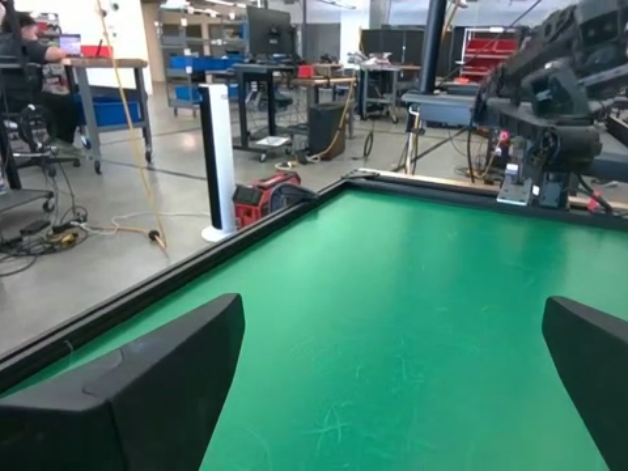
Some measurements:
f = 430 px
farther item, the spot at pixel (317, 254) vs the spot at pixel (220, 96): spot at pixel (220, 96)
the spot at pixel (537, 119) distance from viewpoint (metres): 0.6
Distance (the spot at pixel (317, 254), the spot at pixel (306, 173)) (metres): 2.9
